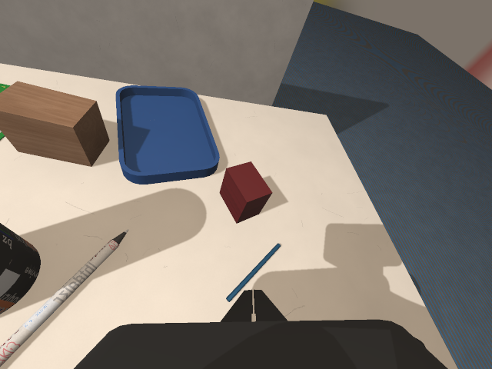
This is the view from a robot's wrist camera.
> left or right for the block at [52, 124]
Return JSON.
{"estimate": "left"}
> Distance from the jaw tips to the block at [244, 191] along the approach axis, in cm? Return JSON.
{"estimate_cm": 4.7}
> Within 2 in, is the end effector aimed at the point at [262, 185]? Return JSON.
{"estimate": false}
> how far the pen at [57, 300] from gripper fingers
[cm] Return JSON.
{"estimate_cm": 12.5}
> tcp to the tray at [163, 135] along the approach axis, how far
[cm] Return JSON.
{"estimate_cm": 11.0}
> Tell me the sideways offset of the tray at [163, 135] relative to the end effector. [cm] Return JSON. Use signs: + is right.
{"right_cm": -10.2}
